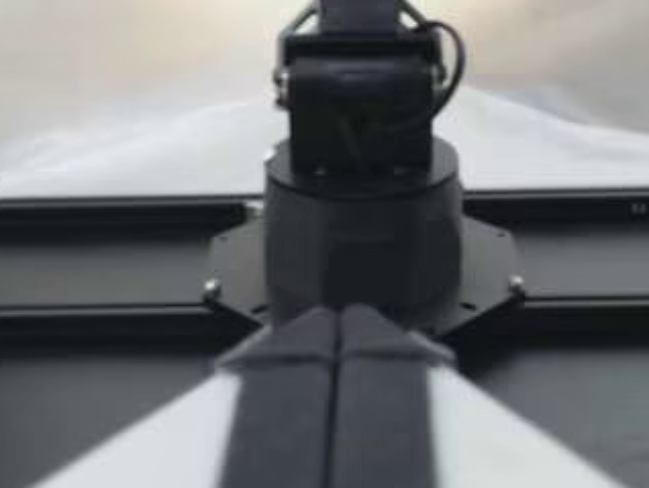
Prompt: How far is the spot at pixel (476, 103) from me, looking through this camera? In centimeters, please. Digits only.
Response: 120.0

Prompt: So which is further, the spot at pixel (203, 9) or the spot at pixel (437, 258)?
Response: spot at pixel (203, 9)

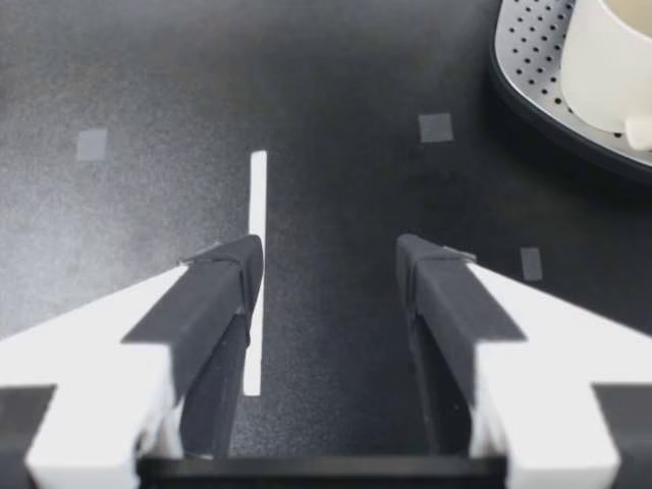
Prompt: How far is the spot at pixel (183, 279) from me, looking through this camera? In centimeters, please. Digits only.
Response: 9.4

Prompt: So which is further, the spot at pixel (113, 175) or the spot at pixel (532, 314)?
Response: spot at pixel (113, 175)

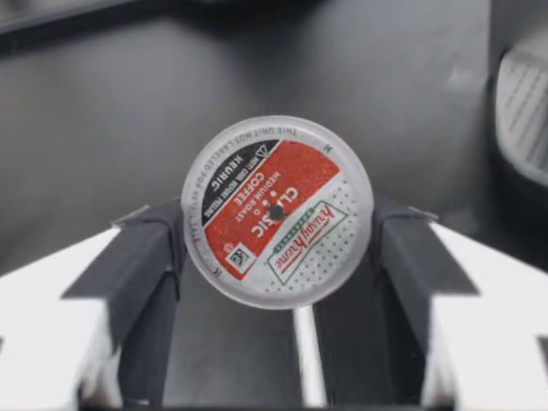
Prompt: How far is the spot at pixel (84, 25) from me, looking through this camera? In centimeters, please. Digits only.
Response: 62.8

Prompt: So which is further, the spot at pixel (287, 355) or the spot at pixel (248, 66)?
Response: spot at pixel (248, 66)

